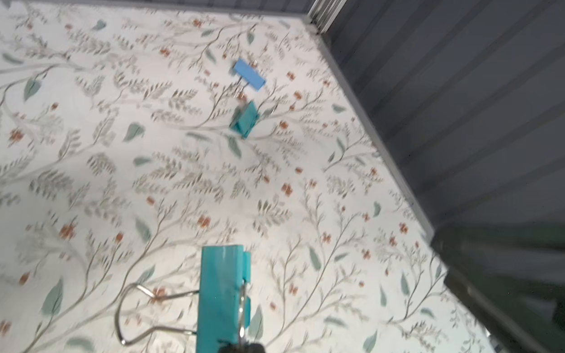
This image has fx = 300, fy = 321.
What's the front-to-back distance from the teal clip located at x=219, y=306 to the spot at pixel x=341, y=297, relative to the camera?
269 mm

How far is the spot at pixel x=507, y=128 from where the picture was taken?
489 mm

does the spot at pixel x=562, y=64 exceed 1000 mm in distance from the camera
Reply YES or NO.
NO

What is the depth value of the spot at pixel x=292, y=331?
332 mm

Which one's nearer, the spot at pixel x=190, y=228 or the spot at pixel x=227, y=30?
the spot at pixel x=190, y=228

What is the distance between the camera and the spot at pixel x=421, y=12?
550 mm

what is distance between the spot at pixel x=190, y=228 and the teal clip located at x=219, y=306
228 mm

